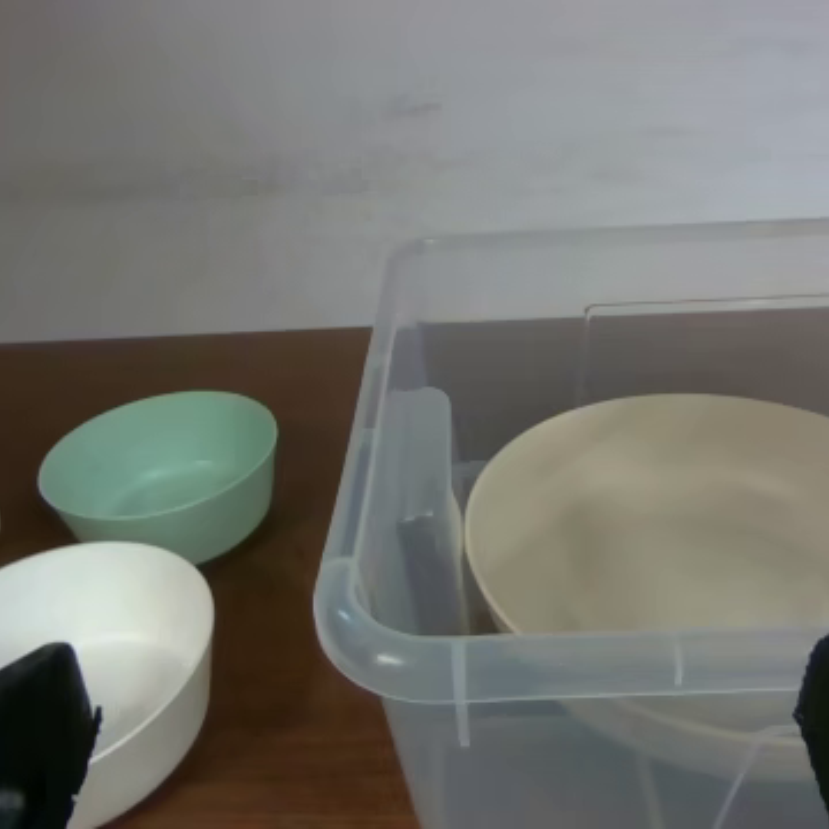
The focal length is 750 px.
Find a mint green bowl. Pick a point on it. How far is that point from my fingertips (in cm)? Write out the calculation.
Where the fingertips would meet: at (447, 681), depth ~ 9.5 cm
Mint green bowl: at (157, 475), depth ~ 43.1 cm
Ahead = object depth - fingertip depth = 43.1 - 9.5 = 33.6 cm
Right of the fingertips ~ -17.1 cm
Down from the fingertips ~ 0.0 cm
Distance = sqrt(ahead**2 + right**2 + down**2) = sqrt(33.6**2 + (-17.1)**2 + 0.0**2) = 37.7 cm
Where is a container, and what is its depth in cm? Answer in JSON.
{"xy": [535, 323], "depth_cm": 37.5}
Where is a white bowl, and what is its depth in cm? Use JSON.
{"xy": [107, 597], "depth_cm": 31.5}
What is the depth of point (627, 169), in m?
0.571
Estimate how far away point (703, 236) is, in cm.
35.6
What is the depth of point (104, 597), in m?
0.315
